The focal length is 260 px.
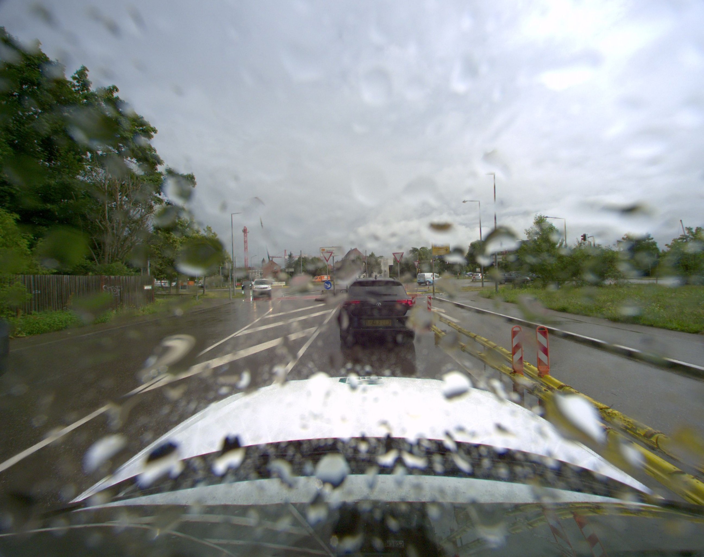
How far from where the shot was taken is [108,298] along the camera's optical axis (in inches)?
490

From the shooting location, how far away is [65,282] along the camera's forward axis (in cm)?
1047

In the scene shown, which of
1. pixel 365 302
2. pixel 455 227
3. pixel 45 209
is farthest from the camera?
pixel 455 227

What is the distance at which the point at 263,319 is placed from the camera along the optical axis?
10803 millimetres

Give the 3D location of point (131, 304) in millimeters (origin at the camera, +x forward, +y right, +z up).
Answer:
(13718, -11750, -1410)

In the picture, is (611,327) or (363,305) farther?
(611,327)

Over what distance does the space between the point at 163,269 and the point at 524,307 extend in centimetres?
4125

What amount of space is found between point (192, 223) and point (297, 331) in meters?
40.4

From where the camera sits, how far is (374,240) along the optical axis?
60.6 feet

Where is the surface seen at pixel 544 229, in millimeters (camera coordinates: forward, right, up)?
(21457, 15273, 3834)

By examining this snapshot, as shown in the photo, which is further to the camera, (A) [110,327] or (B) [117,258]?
(B) [117,258]

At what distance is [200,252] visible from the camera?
32966 mm

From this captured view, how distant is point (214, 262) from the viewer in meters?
33.6

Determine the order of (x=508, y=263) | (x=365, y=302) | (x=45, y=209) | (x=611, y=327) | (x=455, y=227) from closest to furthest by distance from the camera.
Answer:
(x=365, y=302) → (x=611, y=327) → (x=45, y=209) → (x=455, y=227) → (x=508, y=263)

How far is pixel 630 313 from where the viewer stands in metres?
7.32

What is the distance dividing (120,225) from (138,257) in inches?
78.5

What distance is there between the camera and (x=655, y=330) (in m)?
6.23

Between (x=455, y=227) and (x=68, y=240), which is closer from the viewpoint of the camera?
(x=68, y=240)

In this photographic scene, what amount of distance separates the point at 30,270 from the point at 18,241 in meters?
1.21

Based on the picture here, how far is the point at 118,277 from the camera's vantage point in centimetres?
1304

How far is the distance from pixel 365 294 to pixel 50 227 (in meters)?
16.5

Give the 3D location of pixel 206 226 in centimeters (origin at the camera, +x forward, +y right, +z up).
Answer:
(3380, -1929, 636)

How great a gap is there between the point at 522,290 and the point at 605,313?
1056cm
